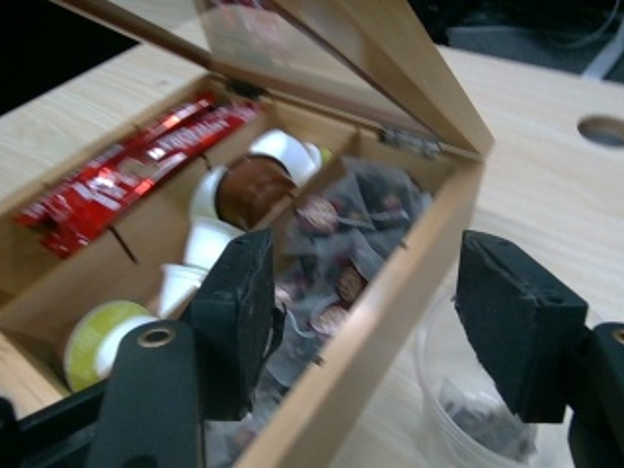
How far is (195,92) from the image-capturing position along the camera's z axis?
1.063 feet

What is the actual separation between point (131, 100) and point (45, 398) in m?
0.380

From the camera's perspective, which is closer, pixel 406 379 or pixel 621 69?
pixel 406 379

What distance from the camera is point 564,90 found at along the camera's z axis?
407mm

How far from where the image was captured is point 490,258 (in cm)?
8.0

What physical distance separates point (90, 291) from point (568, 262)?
0.295 meters

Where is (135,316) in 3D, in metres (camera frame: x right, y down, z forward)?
(-0.090, 0.043, 0.221)

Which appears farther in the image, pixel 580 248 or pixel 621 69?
pixel 621 69

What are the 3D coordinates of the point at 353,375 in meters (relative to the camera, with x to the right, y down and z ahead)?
(0.018, 0.061, 0.181)

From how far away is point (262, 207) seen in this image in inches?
9.22

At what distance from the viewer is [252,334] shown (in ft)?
0.253

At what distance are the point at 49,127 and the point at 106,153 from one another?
0.231 m

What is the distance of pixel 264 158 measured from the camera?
253 mm

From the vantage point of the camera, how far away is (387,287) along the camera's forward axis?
0.188m

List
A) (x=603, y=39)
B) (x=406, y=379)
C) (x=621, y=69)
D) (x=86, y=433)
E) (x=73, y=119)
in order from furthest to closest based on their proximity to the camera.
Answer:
(x=603, y=39) > (x=621, y=69) > (x=73, y=119) > (x=406, y=379) > (x=86, y=433)

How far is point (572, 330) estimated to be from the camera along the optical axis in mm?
65

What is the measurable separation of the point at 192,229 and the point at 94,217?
0.055m

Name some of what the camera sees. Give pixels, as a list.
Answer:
- clear plastic cup (467, 414)
